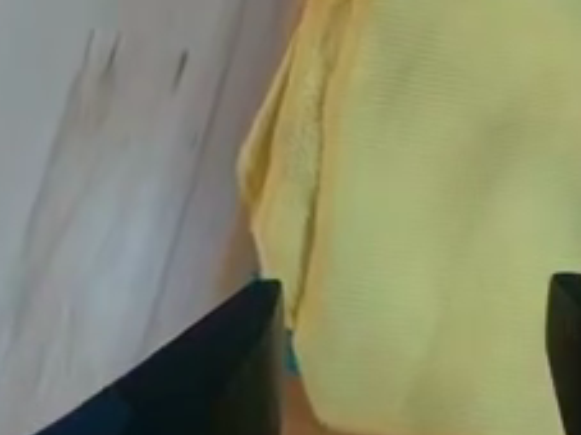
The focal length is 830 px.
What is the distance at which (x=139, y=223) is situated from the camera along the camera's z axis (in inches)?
12.18

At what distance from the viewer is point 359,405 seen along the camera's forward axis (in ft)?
0.813

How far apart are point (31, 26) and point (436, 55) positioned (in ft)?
0.524

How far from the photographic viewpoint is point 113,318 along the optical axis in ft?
1.008

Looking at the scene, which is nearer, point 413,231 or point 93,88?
point 413,231

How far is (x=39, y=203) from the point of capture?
31.3 centimetres

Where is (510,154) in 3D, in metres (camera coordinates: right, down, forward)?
(0.071, -0.020, 0.264)

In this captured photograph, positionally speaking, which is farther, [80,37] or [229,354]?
[80,37]

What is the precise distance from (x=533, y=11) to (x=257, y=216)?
0.364 ft

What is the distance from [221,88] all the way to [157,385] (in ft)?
0.805

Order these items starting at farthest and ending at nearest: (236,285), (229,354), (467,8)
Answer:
(236,285) > (467,8) > (229,354)

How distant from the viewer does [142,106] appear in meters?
0.313

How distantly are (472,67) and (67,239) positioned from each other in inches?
6.24

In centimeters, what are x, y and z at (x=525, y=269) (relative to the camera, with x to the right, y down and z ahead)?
(7.5, 1.6, 26.1)

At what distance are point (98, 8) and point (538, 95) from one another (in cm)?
16.9

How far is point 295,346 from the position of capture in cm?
24.5

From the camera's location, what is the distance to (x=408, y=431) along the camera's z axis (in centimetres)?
24.7

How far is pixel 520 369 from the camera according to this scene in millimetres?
256

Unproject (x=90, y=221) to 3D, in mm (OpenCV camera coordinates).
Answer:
(-73, 1, 311)

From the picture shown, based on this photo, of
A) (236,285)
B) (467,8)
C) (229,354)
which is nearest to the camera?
(229,354)

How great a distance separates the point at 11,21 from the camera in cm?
31.9

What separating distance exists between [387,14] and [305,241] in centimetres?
7.2

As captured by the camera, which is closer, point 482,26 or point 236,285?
point 482,26
